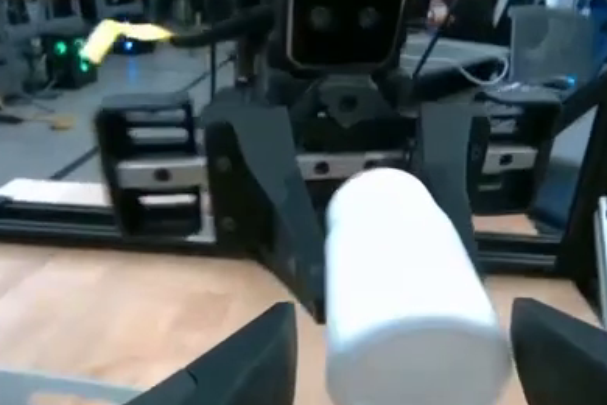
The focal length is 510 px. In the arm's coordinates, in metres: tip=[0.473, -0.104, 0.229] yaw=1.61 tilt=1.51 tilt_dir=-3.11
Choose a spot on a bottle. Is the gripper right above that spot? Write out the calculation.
Bottle: at (417, 345)
Spot straight below the gripper: (401, 316)
Gap right in the picture ≈ 0.004 m
Gap up in the picture ≈ -0.005 m
Picture right, in the arm's axes = (cos(yaw), sin(yaw)) = (cos(1.61), sin(1.61)) = (-0.039, 0.999)
Picture up, in the arm's axes = (-sin(yaw), cos(yaw)) = (-0.999, -0.039)
Move = gap right × picture right + gap up × picture up = 0.004 × (-0.039, 0.999) + (-0.005) × (-0.999, -0.039) = (0.005, 0.004) m
Goal = tip + move = (0.473, -0.104) + (0.005, 0.004) = (0.478, -0.100) m
Length of the move = √(0.005² + 0.004²) = 0.006 m
Lined up (within 0.02 m)? 0.006 < 0.02, so yes
